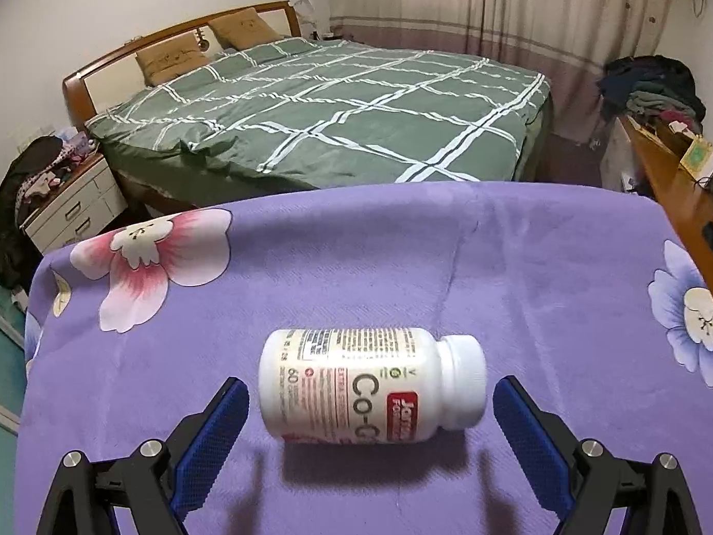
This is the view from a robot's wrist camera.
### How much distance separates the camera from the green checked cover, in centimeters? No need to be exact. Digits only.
82

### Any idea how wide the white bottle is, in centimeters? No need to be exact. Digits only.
4

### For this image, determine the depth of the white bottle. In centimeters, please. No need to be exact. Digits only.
10

